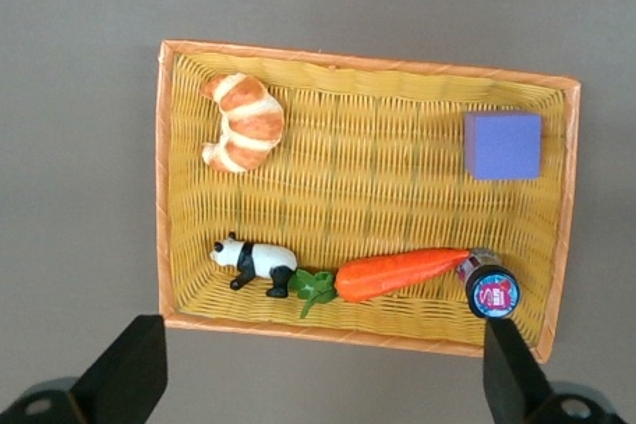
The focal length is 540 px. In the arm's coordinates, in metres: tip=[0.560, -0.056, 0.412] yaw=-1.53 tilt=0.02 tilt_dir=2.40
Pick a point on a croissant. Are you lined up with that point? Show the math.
Croissant: pixel (250, 110)
Spot straight below the gripper: (355, 163)
Gap right in the picture ~ -0.099 m
Gap up in the picture ~ 0.060 m
Picture right, in the arm's axes = (cos(yaw), sin(yaw)) = (cos(-1.53), sin(-1.53)) = (0.041, -0.999)
Picture up, in the arm's axes = (-sin(yaw), cos(yaw)) = (0.999, 0.041)
Move = gap right * picture right + gap up * picture up = -0.099 * (0.041, -0.999) + 0.060 * (0.999, 0.041) = (0.056, 0.101) m
Goal = tip + move = (0.560, -0.056) + (0.056, 0.101) = (0.616, 0.045) m
Distance to move = sqrt(0.056**2 + 0.101**2) = 0.115 m
Lined up (within 0.02 m)? 0.115 >= 0.02, so no
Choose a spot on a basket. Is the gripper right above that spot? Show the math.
Basket: pixel (364, 177)
Spot straight below the gripper: (355, 163)
Gap right in the picture ~ 0.009 m
Gap up in the picture ~ -0.015 m
Picture right, in the arm's axes = (cos(yaw), sin(yaw)) = (cos(-1.53), sin(-1.53)) = (0.041, -0.999)
Picture up, in the arm's axes = (-sin(yaw), cos(yaw)) = (0.999, 0.041)
Move = gap right * picture right + gap up * picture up = 0.009 * (0.041, -0.999) + (-0.015) * (0.999, 0.041) = (-0.015, -0.010) m
Goal = tip + move = (0.560, -0.056) + (-0.015, -0.010) = (0.545, -0.066) m
Distance to move = sqrt((-0.015)**2 + (-0.010)**2) = 0.018 m
Lined up (within 0.02 m)? 0.018 < 0.02, so yes
